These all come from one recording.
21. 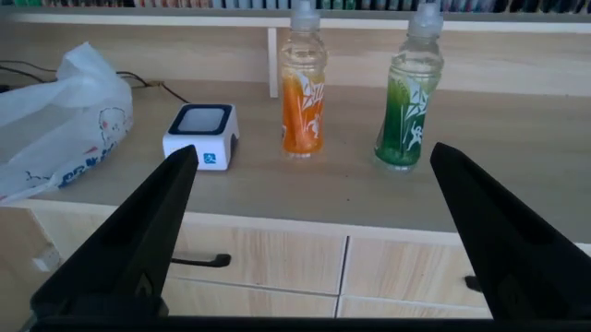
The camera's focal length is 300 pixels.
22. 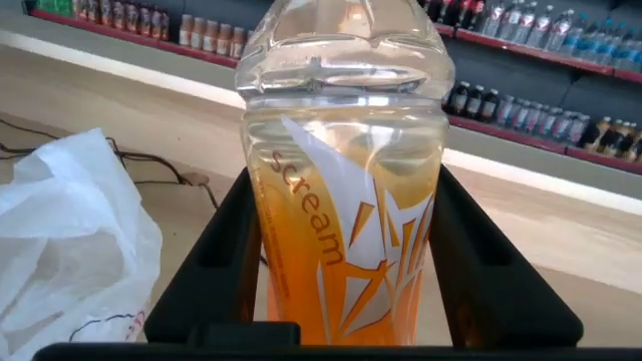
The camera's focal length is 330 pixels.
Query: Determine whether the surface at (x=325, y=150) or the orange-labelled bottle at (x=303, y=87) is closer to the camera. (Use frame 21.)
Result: the orange-labelled bottle at (x=303, y=87)
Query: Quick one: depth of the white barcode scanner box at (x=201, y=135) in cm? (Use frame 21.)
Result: approx. 37.8 cm
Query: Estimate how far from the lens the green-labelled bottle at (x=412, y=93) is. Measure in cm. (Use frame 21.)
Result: approx. 33.3 cm
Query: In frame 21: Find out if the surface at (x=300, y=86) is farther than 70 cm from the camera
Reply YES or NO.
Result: NO
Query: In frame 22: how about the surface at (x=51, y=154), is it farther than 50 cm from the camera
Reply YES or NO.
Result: NO
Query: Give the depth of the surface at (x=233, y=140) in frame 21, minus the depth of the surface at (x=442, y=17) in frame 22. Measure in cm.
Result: -114.2 cm
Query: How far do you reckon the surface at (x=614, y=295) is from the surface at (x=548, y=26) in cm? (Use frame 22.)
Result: approx. 149.8 cm
